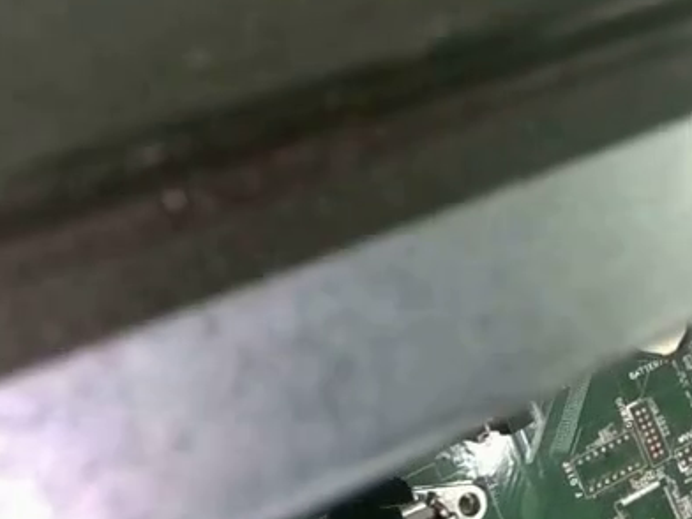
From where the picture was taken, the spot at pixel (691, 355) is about 19.7 centimetres away.
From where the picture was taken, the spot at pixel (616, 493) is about 18.6 centimetres away.
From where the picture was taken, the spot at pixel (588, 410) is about 18.7 centimetres away.
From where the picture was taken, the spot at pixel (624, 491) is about 18.6 centimetres away.
